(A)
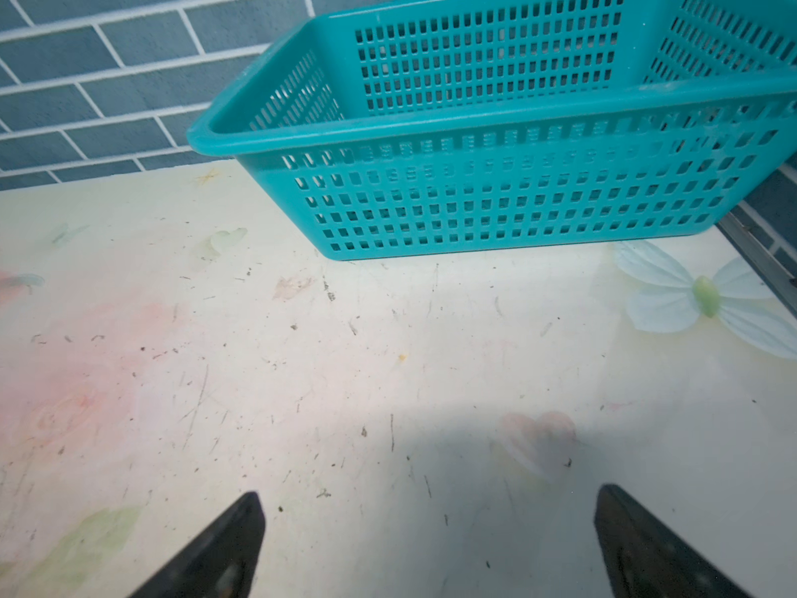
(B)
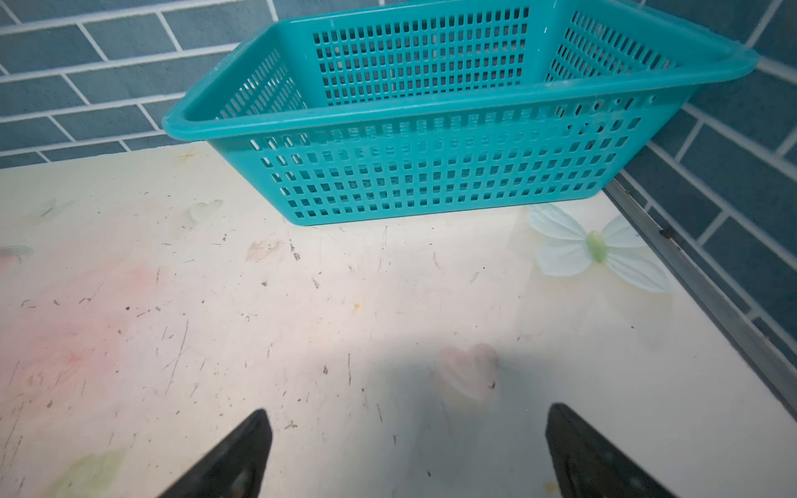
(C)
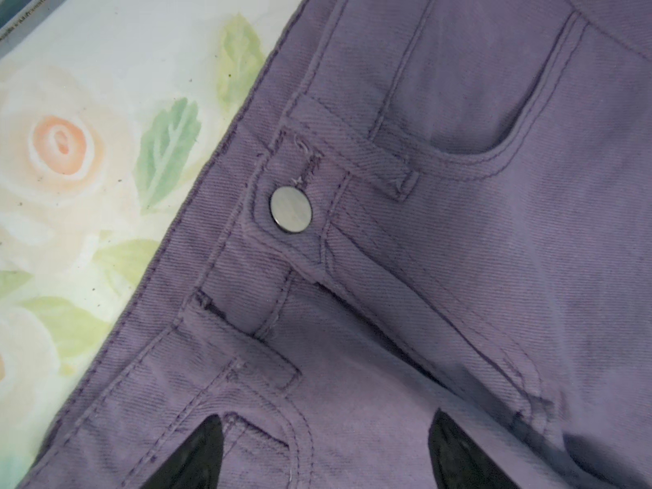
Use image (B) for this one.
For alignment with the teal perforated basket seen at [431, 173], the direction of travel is right.
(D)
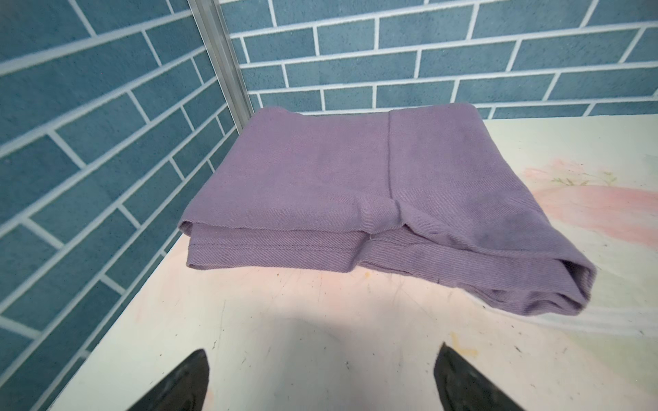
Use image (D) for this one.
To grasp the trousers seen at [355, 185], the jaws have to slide right.
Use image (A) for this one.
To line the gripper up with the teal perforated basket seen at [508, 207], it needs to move 52 mm to the right.
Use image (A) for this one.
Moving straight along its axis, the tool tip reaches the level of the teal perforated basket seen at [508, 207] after 150 mm.
